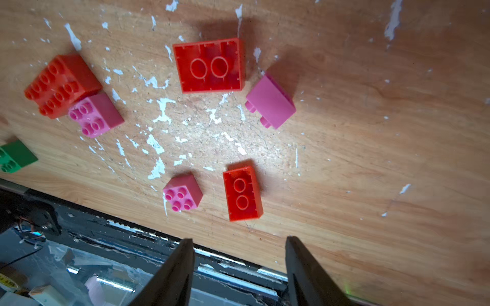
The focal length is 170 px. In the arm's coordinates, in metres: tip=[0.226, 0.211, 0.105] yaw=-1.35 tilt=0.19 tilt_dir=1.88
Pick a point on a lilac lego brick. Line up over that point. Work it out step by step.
Lilac lego brick: at (96, 114)
Spot straight below the gripper: (258, 157)
Error right in the image ≈ -0.157 m
Error up in the image ≈ 0.039 m
Image right, in the arm's axes = (cos(yaw), sin(yaw)) = (cos(-1.35), sin(-1.35)) = (0.219, -0.976)
Image up, in the arm's axes = (-sin(yaw), cos(yaw)) = (0.976, 0.219)
Move = error right * image right + error up * image up = -0.157 * (0.219, -0.976) + 0.039 * (0.976, 0.219) = (0.004, 0.162) m
Target = tip + move = (0.226, 0.211) + (0.004, 0.162) = (0.230, 0.373) m
Length of the move = sqrt(0.004^2 + 0.162^2) = 0.162 m
Lined up to begin with (within 0.02 m)? 0.162 >= 0.02, so no
